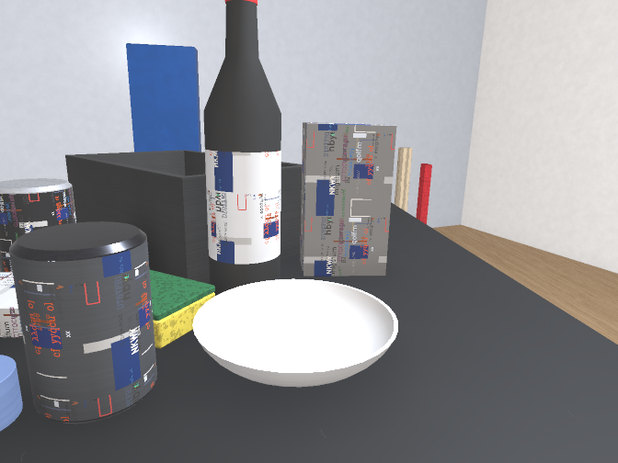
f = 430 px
The range from the camera to the bottle at column 243, row 161 is 0.405 metres.
The range from the camera to the spot at pixel column 127, row 158 is 0.688 metres.
The range from the camera to the spot at pixel column 342, row 372 is 0.270 metres.
